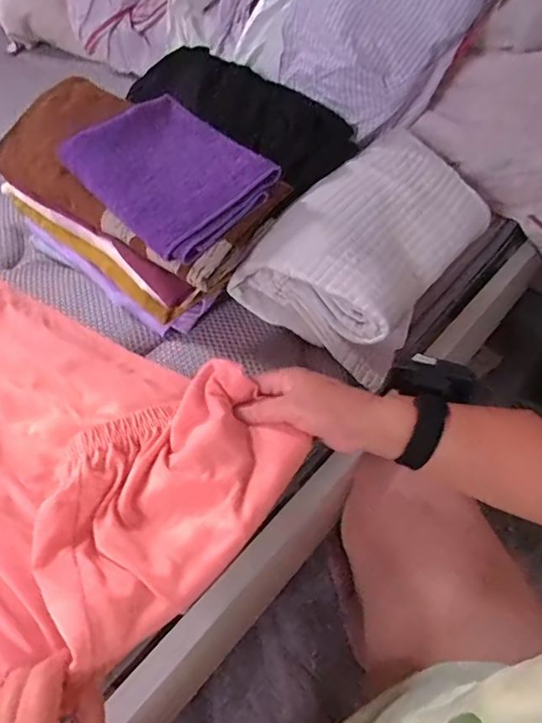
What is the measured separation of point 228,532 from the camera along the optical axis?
0.378 meters

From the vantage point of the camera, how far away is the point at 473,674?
1.310ft

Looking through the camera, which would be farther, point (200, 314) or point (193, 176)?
point (200, 314)

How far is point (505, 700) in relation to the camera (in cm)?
27.9

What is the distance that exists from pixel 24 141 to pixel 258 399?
1.115 feet

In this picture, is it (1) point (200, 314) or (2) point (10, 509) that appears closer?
(2) point (10, 509)

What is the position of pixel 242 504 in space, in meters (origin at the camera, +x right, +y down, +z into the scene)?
(-0.022, 0.109, 0.389)

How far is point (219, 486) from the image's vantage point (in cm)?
39.2

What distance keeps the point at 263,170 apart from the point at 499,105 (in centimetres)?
29.8

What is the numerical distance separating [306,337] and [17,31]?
30.22 inches

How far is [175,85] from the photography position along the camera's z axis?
0.601m

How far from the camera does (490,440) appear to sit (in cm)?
38.6

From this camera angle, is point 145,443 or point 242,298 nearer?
point 145,443

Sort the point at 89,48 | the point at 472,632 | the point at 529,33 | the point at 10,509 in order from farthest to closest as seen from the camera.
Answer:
the point at 89,48
the point at 529,33
the point at 472,632
the point at 10,509

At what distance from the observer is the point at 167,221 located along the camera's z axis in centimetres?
45.1

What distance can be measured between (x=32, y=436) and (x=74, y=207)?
21.5 cm

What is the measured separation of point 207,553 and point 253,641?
1.669 feet

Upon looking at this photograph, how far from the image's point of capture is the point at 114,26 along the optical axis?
0.805m

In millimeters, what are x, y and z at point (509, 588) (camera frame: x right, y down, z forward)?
(210, 200, 446)

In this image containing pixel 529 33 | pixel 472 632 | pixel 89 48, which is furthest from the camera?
pixel 89 48

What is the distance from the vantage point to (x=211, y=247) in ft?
1.520

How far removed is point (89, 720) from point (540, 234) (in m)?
0.688

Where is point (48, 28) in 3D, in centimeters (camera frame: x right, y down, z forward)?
(-36.1, -54.3, 84.3)
